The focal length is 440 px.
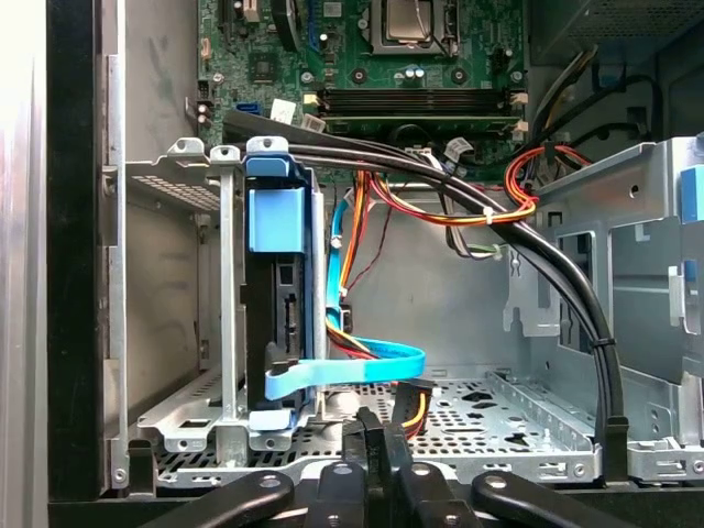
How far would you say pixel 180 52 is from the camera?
294 millimetres

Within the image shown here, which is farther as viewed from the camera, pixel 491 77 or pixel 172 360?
pixel 491 77

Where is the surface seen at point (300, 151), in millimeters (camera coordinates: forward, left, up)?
(249, 30, 68)

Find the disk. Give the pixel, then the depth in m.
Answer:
(275, 292), 0.184 m

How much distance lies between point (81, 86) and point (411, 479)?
17.8cm

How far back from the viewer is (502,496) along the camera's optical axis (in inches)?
3.90

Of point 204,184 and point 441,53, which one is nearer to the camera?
point 204,184

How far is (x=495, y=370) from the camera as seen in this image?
33.7 centimetres

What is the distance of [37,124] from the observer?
0.338 metres

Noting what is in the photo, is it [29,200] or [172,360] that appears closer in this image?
[172,360]

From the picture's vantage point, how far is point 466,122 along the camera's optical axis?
29.0 cm

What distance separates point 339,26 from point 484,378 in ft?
0.942

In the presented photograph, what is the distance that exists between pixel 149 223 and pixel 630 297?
0.847ft

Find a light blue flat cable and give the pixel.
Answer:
(363, 363)

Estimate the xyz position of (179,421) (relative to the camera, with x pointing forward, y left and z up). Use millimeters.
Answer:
(192, 77, -67)

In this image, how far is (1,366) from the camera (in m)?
0.335

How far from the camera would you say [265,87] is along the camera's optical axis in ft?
1.054

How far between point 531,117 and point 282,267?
250mm

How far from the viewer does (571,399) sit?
0.869 ft
